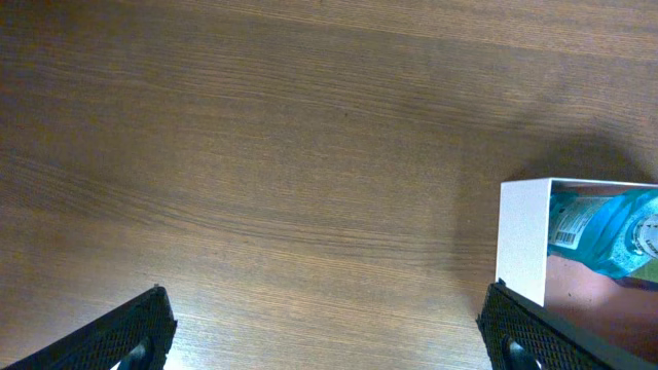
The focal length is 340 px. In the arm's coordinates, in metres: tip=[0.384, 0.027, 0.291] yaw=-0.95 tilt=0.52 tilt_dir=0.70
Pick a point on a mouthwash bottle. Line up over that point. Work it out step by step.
Mouthwash bottle: pixel (601, 226)
Where the gripper would land: (341, 231)
Offset right in the image ~ 0.217 m
Offset up in the image ~ 0.015 m
Image right, in the arm's axes = (cos(yaw), sin(yaw)) = (cos(-0.95), sin(-0.95)) = (0.582, -0.813)
Image up, in the arm's axes = (-sin(yaw), cos(yaw)) = (0.813, 0.582)
Move = offset right * image right + offset up * image up = 0.217 * (0.582, -0.813) + 0.015 * (0.813, 0.582) = (0.138, -0.168) m
Goal = tip + move = (0.384, 0.027) + (0.138, -0.168) = (0.522, -0.141) m
Length of the move = sqrt(0.138**2 + (-0.168)**2) = 0.217 m
Lined up to begin with (within 0.02 m)? 0.217 >= 0.02, so no
